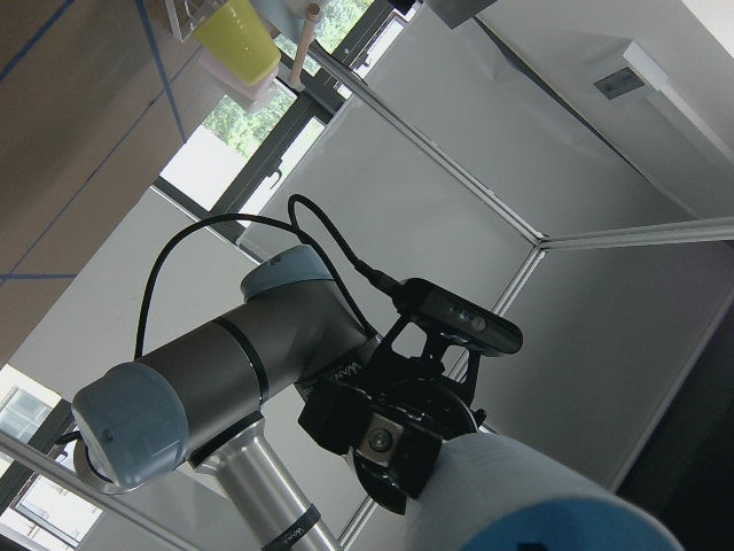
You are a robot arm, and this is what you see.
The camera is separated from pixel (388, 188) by 2.74 metres.
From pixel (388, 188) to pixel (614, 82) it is 1.19 metres.
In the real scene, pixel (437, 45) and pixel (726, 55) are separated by 1.34 metres, point to point.
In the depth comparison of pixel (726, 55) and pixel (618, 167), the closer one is pixel (726, 55).
